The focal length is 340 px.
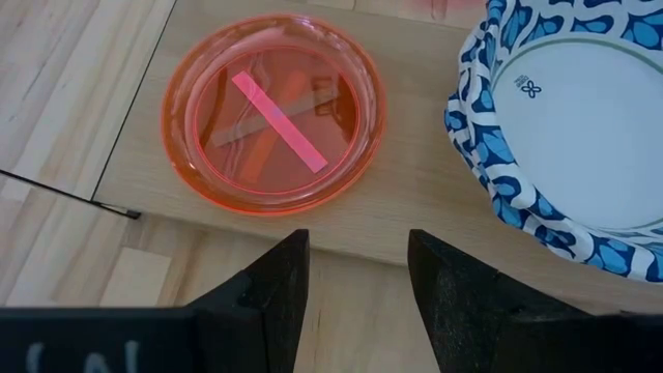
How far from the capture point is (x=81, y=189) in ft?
0.895

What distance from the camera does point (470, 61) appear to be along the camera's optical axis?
0.186 m

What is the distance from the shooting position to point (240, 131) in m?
0.240

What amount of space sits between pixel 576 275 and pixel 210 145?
0.846 feet

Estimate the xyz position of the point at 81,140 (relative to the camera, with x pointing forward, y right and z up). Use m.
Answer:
(0.286, -0.218, 0.043)

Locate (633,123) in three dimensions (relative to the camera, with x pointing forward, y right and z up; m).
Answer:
(0.215, 0.194, 0.043)

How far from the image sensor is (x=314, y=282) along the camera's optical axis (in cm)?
25.3

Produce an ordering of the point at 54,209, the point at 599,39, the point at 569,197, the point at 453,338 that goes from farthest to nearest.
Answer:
the point at 54,209 → the point at 599,39 → the point at 569,197 → the point at 453,338

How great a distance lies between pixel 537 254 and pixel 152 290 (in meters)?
0.273

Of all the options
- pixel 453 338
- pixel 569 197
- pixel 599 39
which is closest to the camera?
pixel 453 338

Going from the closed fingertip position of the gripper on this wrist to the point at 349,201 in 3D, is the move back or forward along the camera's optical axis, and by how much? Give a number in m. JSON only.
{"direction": "forward", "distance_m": 0.117}

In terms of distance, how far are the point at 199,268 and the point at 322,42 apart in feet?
0.643

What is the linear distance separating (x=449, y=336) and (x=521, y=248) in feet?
0.555

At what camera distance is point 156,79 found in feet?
0.822

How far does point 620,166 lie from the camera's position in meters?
0.206

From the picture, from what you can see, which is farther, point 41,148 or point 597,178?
point 41,148

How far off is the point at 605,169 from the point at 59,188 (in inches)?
15.78

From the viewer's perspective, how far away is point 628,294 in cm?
20.8

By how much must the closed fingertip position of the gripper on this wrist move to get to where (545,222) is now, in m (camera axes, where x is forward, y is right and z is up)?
(0.052, 0.093, 0.004)

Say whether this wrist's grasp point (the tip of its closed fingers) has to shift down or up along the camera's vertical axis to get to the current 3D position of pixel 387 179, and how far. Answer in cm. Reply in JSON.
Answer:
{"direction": "up", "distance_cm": 2.6}

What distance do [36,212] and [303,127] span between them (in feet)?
0.747

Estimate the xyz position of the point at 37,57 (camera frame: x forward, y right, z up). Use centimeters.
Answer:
(31.1, -27.8, 12.5)

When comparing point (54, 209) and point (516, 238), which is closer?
point (516, 238)

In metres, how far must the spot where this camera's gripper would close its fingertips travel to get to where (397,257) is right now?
0.114

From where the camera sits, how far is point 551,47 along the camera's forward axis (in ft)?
0.755

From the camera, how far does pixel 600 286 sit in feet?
0.689
